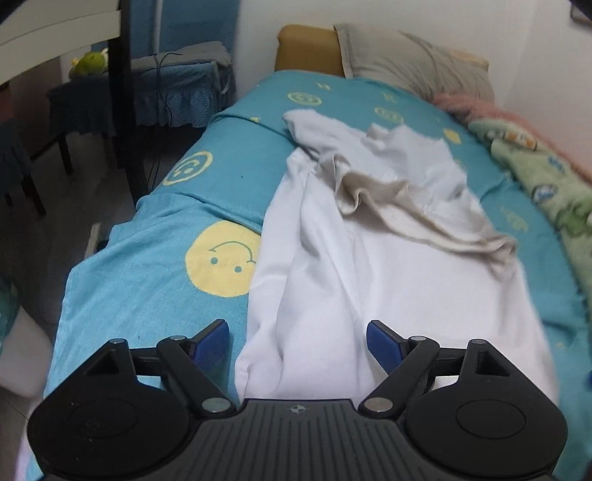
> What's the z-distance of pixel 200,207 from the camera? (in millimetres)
246 mm.
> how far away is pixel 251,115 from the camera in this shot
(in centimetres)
45.1 cm.
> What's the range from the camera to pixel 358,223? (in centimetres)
22.1 cm.
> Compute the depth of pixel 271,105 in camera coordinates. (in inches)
19.7 in.
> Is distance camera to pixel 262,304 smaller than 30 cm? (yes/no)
Yes.
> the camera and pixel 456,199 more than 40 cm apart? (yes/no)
No.
